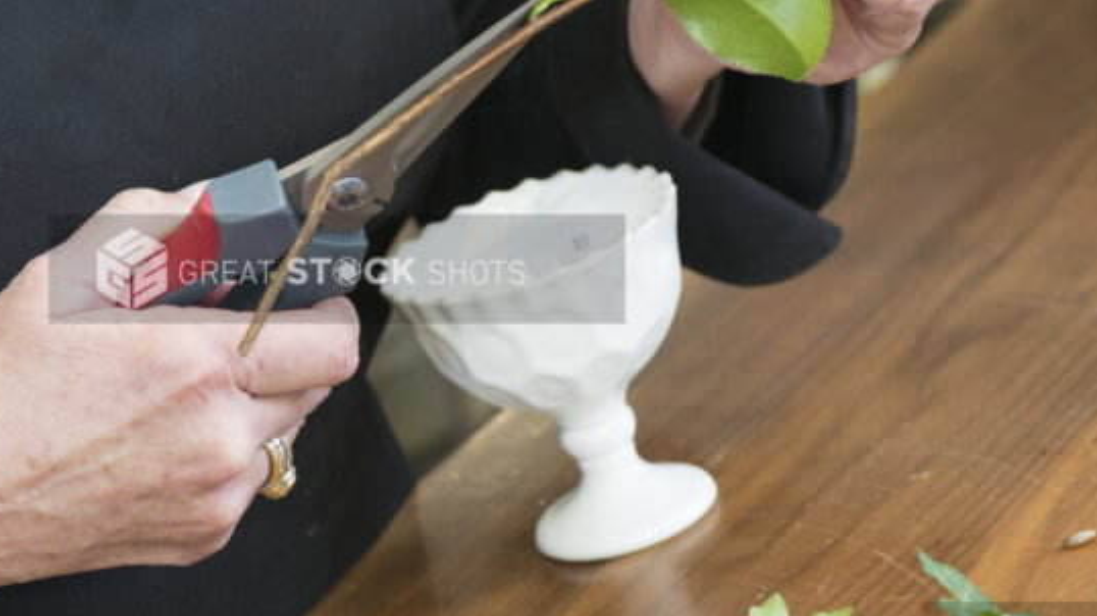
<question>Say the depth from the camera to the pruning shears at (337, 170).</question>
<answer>roughly 85.9 centimetres</answer>
